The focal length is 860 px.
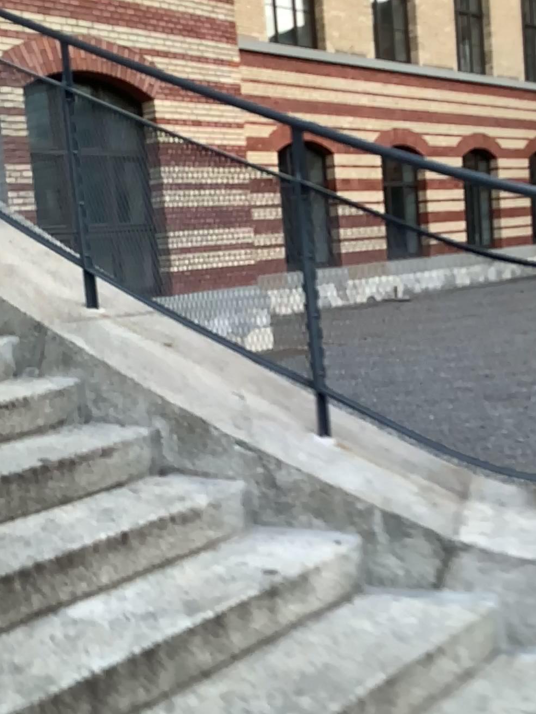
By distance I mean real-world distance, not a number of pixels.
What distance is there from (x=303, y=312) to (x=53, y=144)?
1265 mm

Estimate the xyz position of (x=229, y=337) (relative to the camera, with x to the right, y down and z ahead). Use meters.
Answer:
(-0.13, -0.06, 2.86)

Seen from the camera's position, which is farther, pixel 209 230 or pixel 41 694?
pixel 209 230

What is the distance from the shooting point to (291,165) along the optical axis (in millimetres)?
2653

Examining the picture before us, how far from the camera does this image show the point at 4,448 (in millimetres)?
2519

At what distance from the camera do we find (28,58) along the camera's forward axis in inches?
133

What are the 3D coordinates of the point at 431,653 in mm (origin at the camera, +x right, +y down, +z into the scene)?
(384, 697, 2063)

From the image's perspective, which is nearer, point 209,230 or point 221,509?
point 221,509

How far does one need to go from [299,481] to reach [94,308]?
1.15 m

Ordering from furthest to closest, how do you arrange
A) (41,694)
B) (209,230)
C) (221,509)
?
(209,230), (221,509), (41,694)

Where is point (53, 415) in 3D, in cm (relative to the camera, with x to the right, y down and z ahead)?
(-68, 18, 276)

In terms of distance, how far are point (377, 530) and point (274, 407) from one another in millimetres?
600

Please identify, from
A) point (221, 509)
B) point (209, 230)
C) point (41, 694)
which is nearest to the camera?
point (41, 694)

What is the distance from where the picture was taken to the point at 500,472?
2.66 m

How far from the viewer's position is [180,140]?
2849mm

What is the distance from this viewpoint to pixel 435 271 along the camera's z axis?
2.55m

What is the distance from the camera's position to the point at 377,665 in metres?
1.99

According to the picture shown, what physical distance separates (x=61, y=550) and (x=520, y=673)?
3.81 feet

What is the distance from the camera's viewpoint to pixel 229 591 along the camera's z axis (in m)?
2.10

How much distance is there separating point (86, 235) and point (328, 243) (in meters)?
1.04

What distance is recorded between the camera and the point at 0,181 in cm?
354

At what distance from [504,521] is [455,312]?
61cm
